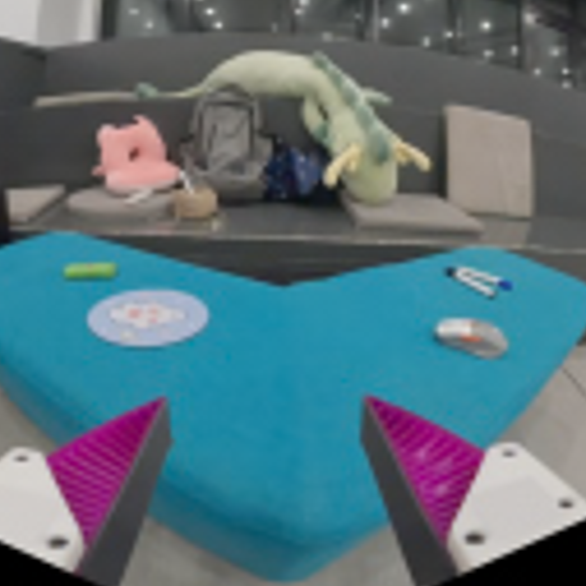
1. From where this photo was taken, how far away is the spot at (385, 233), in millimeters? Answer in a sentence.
From where the picture was taken, the spot at (385, 233) is about 1208 millimeters away.
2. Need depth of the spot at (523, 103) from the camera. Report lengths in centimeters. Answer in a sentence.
Measured from the camera, the spot at (523, 103) is 205.3 centimeters away.
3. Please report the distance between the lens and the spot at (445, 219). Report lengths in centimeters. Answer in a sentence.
Along the camera's viewing axis, the spot at (445, 219) is 130.2 centimeters out.
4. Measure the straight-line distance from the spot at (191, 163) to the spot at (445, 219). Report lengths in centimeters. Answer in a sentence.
A straight line from the spot at (191, 163) to the spot at (445, 219) would be 93.4 centimeters long.
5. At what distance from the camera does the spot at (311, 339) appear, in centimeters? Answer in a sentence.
Measured from the camera, the spot at (311, 339) is 60.5 centimeters away.
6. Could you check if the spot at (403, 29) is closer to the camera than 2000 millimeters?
nope
